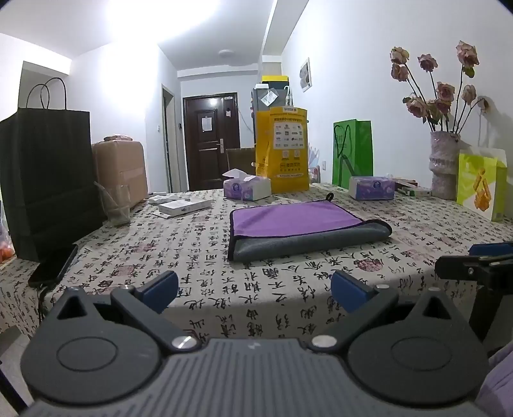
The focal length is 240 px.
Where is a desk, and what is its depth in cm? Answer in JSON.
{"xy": [416, 256], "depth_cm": 31.9}
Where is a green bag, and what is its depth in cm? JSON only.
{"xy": [352, 153], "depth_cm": 83.0}
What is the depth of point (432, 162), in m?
0.682
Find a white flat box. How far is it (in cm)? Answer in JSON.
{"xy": [185, 205], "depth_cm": 65.9}
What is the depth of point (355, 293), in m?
0.106
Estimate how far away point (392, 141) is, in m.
1.128
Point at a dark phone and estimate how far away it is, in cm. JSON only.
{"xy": [52, 266], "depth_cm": 31.1}
